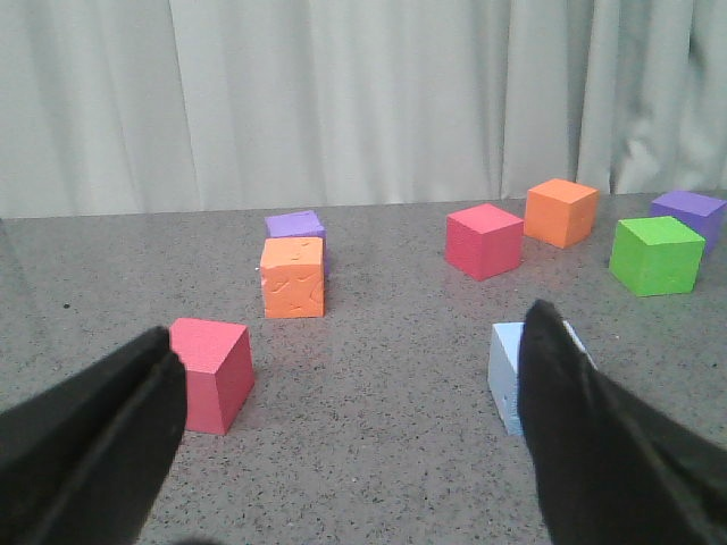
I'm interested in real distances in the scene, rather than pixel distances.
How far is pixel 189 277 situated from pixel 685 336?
1.713 ft

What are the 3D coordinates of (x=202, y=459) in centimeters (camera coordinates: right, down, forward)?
(-11.9, 15.5, 41.1)

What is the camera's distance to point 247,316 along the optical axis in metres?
0.576

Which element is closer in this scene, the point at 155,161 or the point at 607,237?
the point at 607,237

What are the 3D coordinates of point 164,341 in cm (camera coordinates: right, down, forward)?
(-3.4, 1.6, 9.6)

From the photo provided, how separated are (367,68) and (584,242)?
361mm

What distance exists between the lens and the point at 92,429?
7.6cm

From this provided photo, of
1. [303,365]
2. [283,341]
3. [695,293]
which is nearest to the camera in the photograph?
[303,365]

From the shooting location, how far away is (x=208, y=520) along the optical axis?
366 millimetres

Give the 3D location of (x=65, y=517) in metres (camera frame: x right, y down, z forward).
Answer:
(-0.037, 0.033, 0.069)

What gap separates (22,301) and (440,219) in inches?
20.33

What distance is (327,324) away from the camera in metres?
0.559

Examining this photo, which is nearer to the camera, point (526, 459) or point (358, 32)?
point (526, 459)

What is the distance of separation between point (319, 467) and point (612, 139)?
0.647 m

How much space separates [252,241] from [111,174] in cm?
24.9

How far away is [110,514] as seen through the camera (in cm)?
8.0

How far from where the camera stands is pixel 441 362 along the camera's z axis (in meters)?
0.499

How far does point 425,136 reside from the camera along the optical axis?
2.586ft

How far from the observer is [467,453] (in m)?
0.407

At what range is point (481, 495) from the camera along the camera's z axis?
1.231 ft

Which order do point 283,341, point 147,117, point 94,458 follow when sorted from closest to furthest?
point 94,458 < point 283,341 < point 147,117

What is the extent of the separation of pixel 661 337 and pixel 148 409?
534 mm
